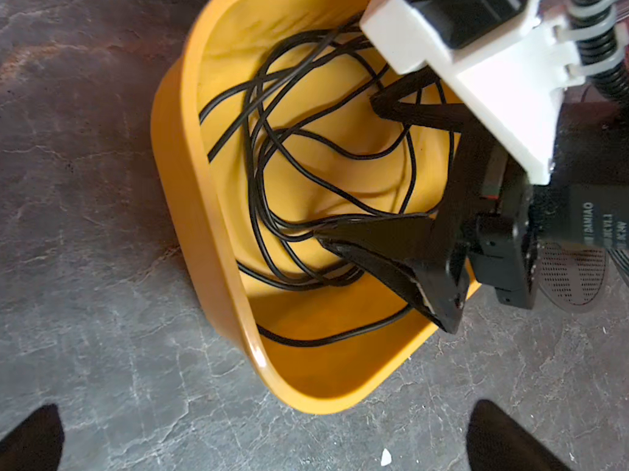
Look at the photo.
(1) How far must I push the gripper forward so the fingertips line up with the yellow tray at (271, 5)? A rough figure will do. Reply in plain English.
Solution: Roughly 13 centimetres ahead of the tips.
(2) Quick one: in the hand's frame, is the yellow tray at (271, 5) up or down from the tool line, and how far? A rough figure will do. Reply in plain English.
Solution: Jog 8 centimetres up.
